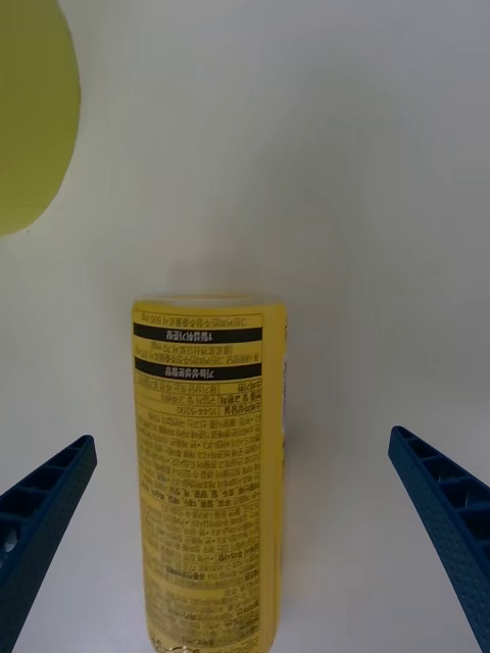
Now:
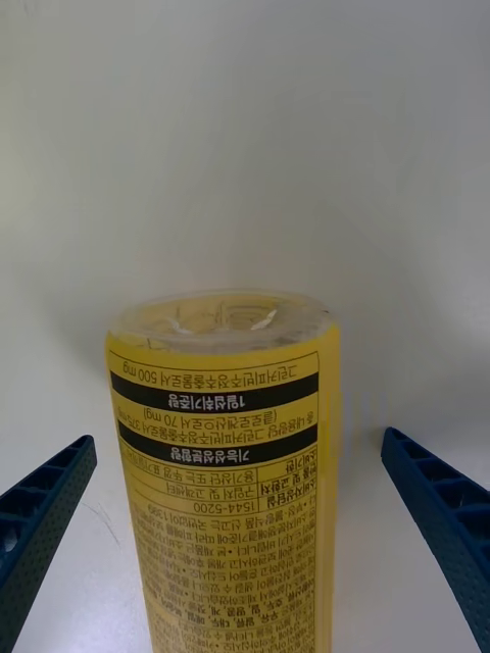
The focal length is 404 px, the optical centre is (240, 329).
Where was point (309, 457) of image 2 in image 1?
[255, 385]
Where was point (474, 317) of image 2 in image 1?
[386, 313]
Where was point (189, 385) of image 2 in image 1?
[179, 324]
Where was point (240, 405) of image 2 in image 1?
[209, 339]
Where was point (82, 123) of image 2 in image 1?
[128, 173]
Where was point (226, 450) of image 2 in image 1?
[199, 369]
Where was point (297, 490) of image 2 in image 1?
[246, 406]
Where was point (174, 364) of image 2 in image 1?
[171, 312]
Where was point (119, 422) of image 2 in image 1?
[135, 358]
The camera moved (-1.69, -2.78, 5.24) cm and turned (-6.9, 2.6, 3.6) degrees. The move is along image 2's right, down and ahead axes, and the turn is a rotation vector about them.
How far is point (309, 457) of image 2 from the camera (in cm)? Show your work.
Match in image 1: (255, 385)
Lens distortion: small
With the camera's turn undone = (255, 385) rotated by (6.9, -2.6, -3.6) degrees = (239, 336)
Disparity in y = 336 - 457 = -121 px
Pixels from centre = 336 - 329 = 7 px
Depth = (focal length × move down - pixels from centre × move ahead) / disparity = (404 × (-2.78) - 7 × 5.24) / (-121) = (-1123.12 - 36.68) / (-121) = -1159.8 / (-121) = 9.6 cm
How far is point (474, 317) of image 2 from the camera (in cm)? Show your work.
Match in image 1: (386, 313)
Lens distortion: small
With the camera's turn undone = (386, 313) rotated by (6.9, -2.6, -3.6) degrees = (365, 256)
Disparity in x = 365 - 474 = -109 px
Pixels from centre = 365 - 240 = 125 px
Depth = (focal length × move right - pixels from centre × move ahead) / disparity = (404 × (-1.69) - 125 × 5.24) / (-109) = (-682.76 - 655) / (-109) = -1337.76 / (-109) = 12.3 cm
